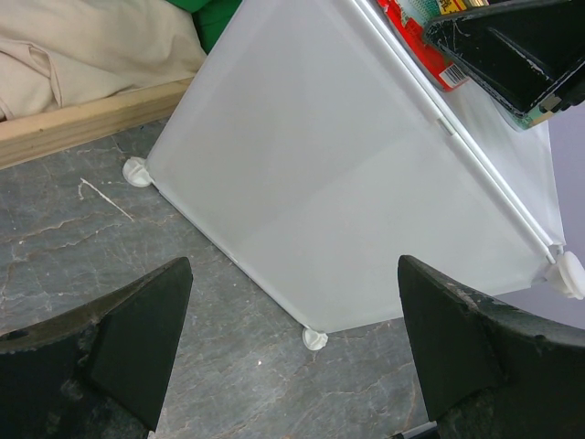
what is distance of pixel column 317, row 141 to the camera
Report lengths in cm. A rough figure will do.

Approx. 28 cm.

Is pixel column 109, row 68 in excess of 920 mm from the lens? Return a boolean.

False

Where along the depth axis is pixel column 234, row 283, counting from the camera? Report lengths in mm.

Approx. 439 mm.

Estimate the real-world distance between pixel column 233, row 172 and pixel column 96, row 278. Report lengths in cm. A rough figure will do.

Approx. 17 cm.

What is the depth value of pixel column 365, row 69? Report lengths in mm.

Approx. 233 mm.

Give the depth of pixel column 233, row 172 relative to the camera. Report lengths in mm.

Approx. 344 mm.

